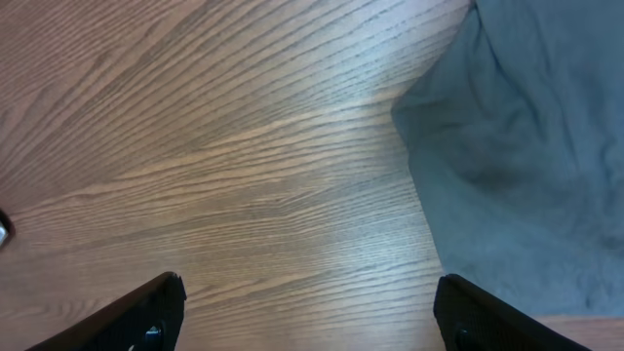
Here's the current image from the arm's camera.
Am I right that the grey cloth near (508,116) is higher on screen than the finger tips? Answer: yes
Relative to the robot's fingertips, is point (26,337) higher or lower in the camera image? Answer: lower
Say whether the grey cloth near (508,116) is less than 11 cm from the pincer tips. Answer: no
